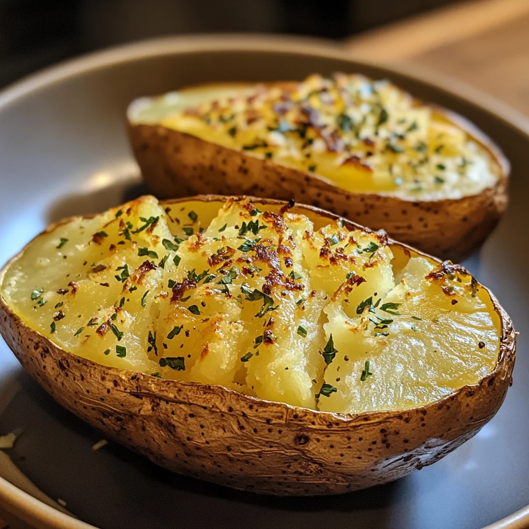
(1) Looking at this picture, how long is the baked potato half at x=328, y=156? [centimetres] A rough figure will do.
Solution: Approximately 11 centimetres
